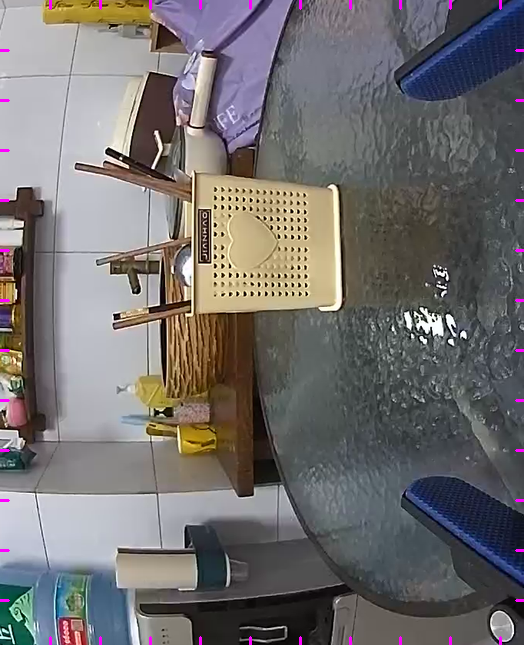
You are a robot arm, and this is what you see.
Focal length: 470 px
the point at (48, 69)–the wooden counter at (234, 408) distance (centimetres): 123.0
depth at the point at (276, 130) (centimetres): 70.1
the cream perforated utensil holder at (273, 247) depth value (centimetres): 46.1
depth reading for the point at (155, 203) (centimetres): 140.6
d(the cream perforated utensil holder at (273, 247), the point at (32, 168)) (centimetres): 118.5
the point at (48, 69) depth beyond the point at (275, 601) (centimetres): 41.7
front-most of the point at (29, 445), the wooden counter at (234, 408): wooden counter at (234, 408)
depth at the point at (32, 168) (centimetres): 130.0
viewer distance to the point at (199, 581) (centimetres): 86.3
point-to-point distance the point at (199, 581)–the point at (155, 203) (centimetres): 106.8
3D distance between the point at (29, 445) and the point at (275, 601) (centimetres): 88.4
